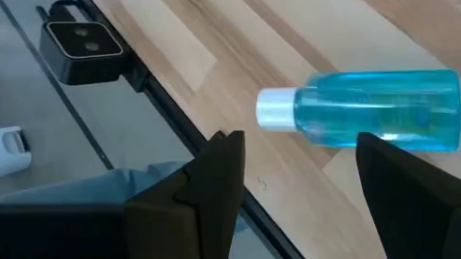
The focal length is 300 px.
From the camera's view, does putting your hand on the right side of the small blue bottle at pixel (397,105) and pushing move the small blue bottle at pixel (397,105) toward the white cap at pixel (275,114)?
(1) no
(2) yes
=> (2) yes
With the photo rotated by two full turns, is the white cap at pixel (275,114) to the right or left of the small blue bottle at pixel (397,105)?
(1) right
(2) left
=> (2) left
